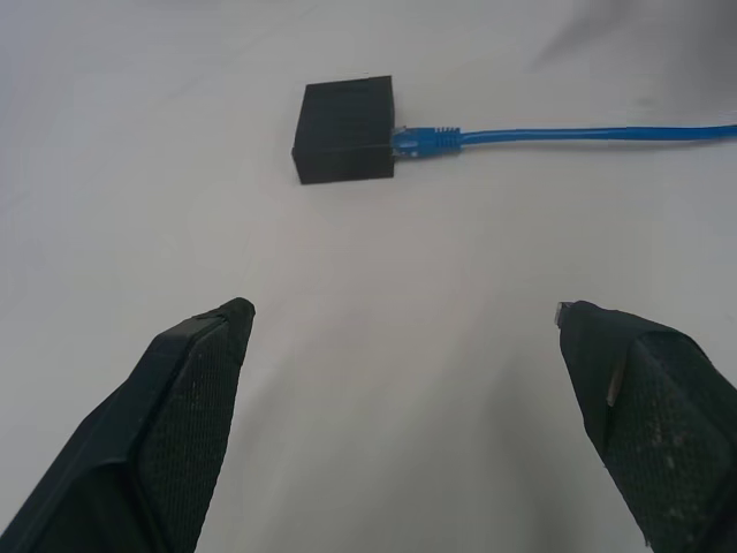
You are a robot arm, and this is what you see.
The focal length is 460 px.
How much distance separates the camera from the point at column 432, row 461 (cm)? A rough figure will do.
The point at column 432, row 461 sits about 13 centimeters away.

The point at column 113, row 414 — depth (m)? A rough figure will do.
Depth: 0.06 meters.

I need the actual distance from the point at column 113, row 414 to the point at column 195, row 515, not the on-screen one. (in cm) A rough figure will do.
They're about 2 centimeters apart.

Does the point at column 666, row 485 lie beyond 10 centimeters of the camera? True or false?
false

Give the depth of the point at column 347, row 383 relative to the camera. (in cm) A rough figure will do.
Close to 15 centimeters.

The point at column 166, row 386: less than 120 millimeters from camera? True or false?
true

